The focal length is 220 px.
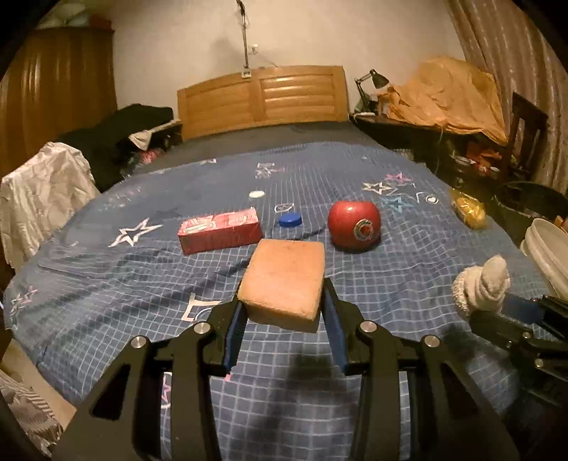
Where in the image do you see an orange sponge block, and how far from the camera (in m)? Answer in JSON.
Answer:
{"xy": [284, 280], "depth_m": 0.103}

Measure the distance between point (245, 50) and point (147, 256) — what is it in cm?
193.1

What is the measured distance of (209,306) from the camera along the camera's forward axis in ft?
0.785

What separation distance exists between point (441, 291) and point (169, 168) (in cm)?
112.3

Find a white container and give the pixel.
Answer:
(547, 248)

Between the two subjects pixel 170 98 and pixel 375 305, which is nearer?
pixel 375 305

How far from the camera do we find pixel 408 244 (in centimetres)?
28.8

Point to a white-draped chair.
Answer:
[39,192]

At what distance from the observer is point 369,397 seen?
0.149ft

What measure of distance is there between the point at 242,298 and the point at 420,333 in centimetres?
18.3

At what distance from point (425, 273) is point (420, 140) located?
1.309 meters

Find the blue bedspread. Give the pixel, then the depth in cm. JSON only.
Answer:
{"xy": [107, 284], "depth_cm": 27.0}

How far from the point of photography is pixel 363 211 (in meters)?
0.286

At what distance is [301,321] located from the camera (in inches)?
3.63

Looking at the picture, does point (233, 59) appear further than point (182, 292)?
Yes

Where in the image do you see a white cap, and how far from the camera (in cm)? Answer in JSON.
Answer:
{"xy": [256, 194], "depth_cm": 51.6}

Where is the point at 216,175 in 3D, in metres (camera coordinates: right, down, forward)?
(-0.243, -0.207, 0.710)

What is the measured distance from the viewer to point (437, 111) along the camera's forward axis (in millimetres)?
1053

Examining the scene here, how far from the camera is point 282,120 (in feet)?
5.447

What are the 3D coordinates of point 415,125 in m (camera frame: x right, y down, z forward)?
(0.800, -0.674, 1.050)

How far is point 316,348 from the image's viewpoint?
181 mm

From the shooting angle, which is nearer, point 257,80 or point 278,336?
point 278,336

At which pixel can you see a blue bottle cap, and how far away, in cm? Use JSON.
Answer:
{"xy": [290, 220], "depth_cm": 36.9}
